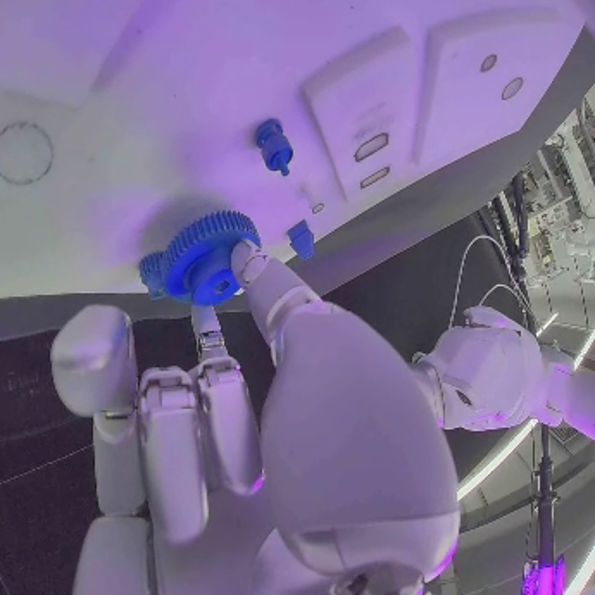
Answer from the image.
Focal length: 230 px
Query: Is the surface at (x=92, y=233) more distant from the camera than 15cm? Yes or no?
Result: No.
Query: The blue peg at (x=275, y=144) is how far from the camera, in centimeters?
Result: Somewhere near 9.9cm.
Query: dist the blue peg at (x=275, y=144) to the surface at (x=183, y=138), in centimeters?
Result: Estimated: 4.0cm.
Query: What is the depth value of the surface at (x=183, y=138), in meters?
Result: About 0.083m.
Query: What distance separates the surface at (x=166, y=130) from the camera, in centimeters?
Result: I'd say 7.5cm.
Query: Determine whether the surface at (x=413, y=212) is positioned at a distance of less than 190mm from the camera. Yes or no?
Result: No.
